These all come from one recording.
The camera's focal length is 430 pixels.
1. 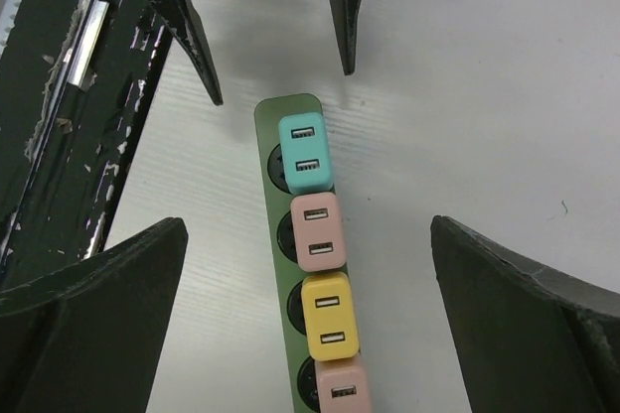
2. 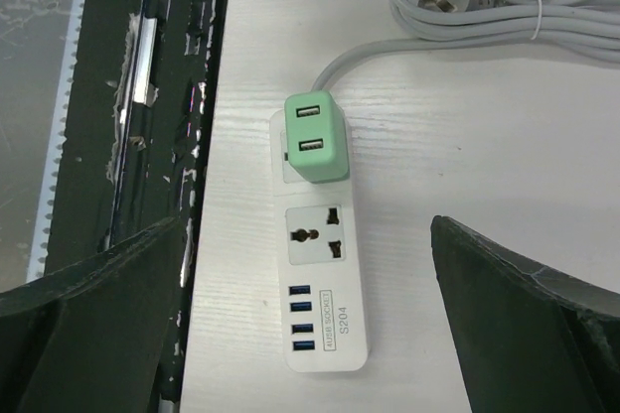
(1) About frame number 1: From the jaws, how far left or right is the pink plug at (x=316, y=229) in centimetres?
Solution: 0.5 cm to the right
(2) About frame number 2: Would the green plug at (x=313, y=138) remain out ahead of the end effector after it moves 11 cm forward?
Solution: no
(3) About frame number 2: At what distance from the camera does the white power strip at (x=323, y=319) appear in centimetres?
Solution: 24.6 cm
